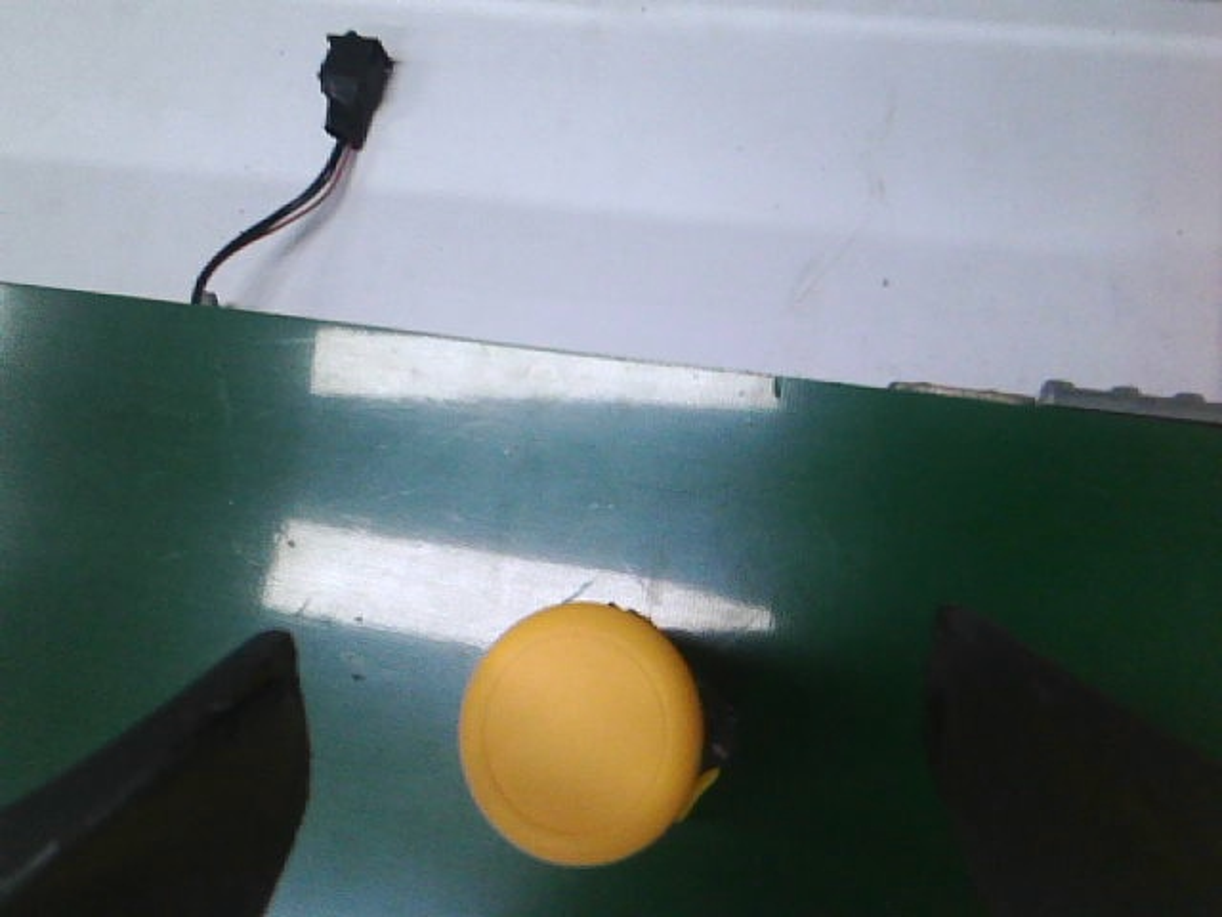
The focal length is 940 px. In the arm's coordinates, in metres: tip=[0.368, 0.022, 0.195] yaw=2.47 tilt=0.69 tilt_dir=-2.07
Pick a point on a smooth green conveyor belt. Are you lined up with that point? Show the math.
Smooth green conveyor belt: at (231, 461)
Going straight down, the gripper lands at: (649, 703)
Gap right in the image ≈ -0.115 m
Gap up in the image ≈ 0.066 m
Image right, in the arm's axes = (cos(yaw), sin(yaw)) = (cos(2.47), sin(2.47)) = (-0.783, 0.622)
Image up, in the arm's axes = (-sin(yaw), cos(yaw)) = (-0.622, -0.783)
Move = gap right × image right + gap up × image up = -0.115 × (-0.783, 0.622) + 0.066 × (-0.622, -0.783) = (0.049, -0.123) m
New position = tip + move = (0.368, 0.022) + (0.049, -0.123) = (0.417, -0.101) m
Distance to move = √(0.049² + (-0.123)²) = 0.132 m
Lined up (within 0.02 m)? 0.132 ≥ 0.02, so no
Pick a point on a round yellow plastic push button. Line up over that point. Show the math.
Round yellow plastic push button: at (583, 730)
Going straight down, the gripper lands at: (649, 703)
Gap right in the image ≈ -0.009 m
Gap up in the image ≈ -0.003 m
Image right, in the arm's axes = (cos(yaw), sin(yaw)) = (cos(2.47), sin(2.47)) = (-0.783, 0.622)
Image up, in the arm's axes = (-sin(yaw), cos(yaw)) = (-0.622, -0.783)
Move = gap right × image right + gap up × image up = -0.009 × (-0.783, 0.622) + (-0.003) × (-0.622, -0.783) = (0.009, -0.003) m
New position = tip + move = (0.368, 0.022) + (0.009, -0.003) = (0.377, 0.019) m
Distance to move = √(0.009² + (-0.003)²) = 0.009 m
Already lined up (within 0.02 m)? 0.009 < 0.02, so yes
